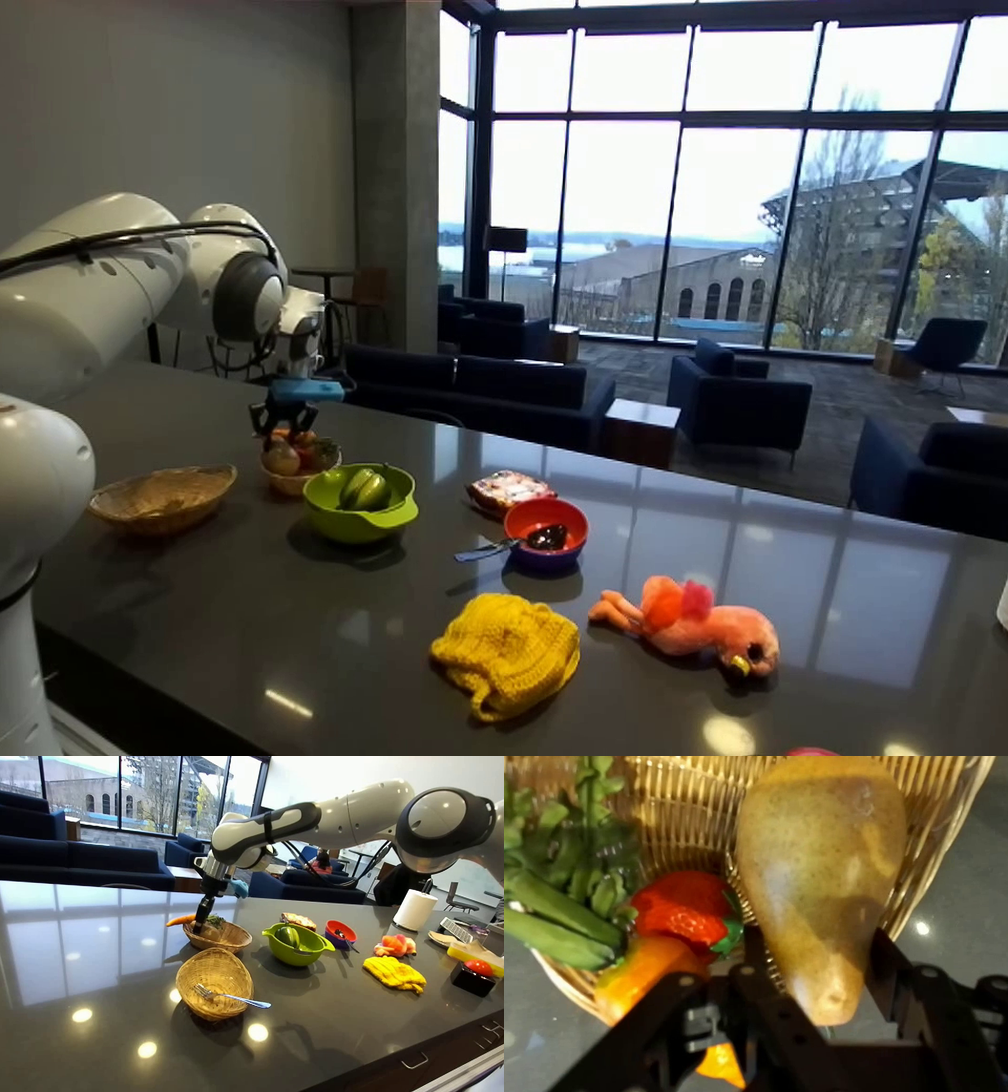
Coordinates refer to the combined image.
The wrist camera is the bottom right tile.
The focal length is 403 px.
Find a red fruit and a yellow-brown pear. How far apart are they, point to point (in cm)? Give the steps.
Red fruit: at (685, 906), depth ~ 16.3 cm
Yellow-brown pear: at (825, 841), depth ~ 13.0 cm
Gap in the image plane ~ 5.4 cm
Depth gap = 16.3 - 13.0 = 3.3 cm
Total distance = sqrt(gap in the image plane**2 + depth gap**2) = sqrt(5.4**2 + 3.3**2) = 6.3 cm
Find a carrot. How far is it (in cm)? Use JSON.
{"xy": [648, 969], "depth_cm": 13.8}
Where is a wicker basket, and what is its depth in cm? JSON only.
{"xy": [676, 774], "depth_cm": 17.6}
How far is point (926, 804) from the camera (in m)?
0.160
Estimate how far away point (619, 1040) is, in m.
0.093
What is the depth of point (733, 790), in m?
0.183
